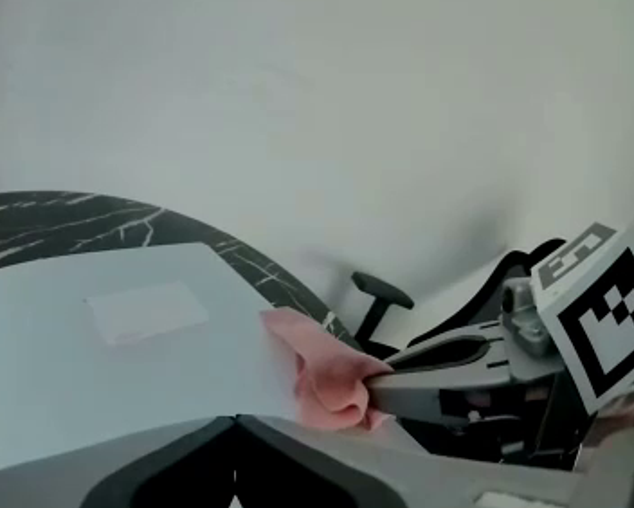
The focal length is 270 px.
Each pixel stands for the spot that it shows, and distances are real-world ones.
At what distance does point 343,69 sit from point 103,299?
2.444ft

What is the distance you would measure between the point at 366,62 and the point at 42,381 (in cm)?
84.7

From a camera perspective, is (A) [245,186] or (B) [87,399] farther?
(A) [245,186]

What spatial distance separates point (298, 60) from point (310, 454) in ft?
2.558

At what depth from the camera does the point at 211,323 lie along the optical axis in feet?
0.667

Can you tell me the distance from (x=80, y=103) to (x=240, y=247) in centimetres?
68.3

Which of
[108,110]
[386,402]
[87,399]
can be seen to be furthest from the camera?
[108,110]

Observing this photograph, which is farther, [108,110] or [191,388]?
[108,110]

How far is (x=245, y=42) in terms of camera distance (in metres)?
0.583

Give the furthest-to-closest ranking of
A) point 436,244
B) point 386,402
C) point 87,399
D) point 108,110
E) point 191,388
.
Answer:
point 436,244 → point 108,110 → point 386,402 → point 191,388 → point 87,399

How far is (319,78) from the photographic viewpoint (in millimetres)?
653

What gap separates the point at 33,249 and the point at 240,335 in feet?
1.010

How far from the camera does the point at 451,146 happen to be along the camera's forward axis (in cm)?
78.4

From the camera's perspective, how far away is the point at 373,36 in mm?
627

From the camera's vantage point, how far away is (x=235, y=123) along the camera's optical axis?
2.179ft

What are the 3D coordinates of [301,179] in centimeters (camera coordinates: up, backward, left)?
(20.9, -75.9, 3.8)

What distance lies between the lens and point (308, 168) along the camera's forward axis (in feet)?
2.458

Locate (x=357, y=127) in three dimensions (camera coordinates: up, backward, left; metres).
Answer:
(0.337, -0.722, -0.118)

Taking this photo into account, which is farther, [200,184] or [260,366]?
[200,184]

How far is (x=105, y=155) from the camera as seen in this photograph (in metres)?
0.622

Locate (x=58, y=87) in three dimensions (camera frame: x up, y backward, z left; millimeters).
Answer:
(526, -501, 705)

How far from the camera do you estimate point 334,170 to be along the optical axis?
30.00 inches

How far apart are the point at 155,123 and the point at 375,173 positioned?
2.053 feet
